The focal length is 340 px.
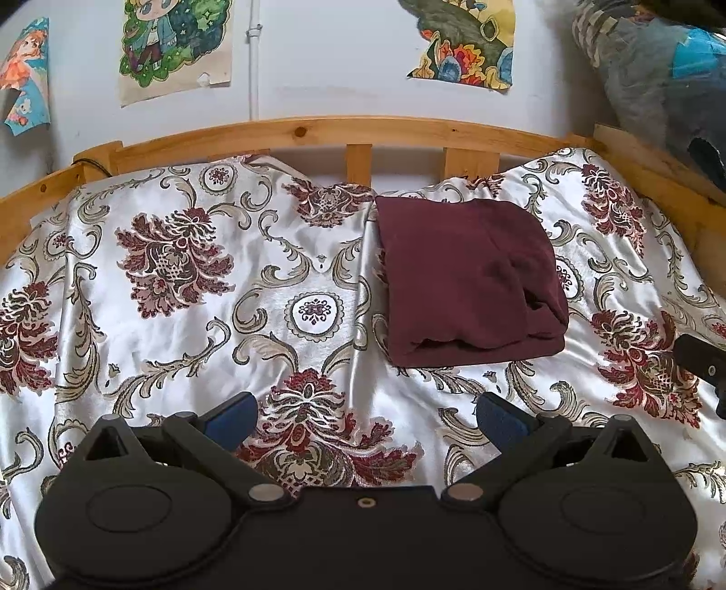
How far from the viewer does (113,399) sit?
235mm

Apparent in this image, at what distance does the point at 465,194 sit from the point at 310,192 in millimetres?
278

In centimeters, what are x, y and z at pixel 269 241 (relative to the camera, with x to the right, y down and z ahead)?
(-14.1, -10.2, 46.9)

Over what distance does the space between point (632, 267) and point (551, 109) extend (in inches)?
18.44

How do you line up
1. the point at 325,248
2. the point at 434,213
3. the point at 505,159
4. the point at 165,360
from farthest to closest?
the point at 505,159 → the point at 325,248 → the point at 434,213 → the point at 165,360

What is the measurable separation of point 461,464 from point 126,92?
844 millimetres

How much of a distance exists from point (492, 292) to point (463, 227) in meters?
0.117

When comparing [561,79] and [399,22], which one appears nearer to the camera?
[399,22]

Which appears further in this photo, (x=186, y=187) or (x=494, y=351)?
(x=186, y=187)

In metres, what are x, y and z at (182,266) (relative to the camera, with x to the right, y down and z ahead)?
(-0.230, -0.057, 0.375)

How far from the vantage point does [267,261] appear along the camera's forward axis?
434 millimetres

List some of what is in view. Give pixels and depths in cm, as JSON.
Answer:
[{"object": "wooden bed rail", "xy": [318, 132], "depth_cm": 54.3}, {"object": "dark maroon garment", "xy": [468, 277], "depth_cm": 33.3}, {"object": "floral satin bedspread", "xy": [191, 318], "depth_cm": 34.1}]

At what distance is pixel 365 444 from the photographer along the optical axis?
0.812 feet

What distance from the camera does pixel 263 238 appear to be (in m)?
0.474

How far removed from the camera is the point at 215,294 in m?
0.379

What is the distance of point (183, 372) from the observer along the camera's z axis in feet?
0.970

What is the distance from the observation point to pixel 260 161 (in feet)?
1.786

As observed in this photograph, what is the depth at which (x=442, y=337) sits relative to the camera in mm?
302
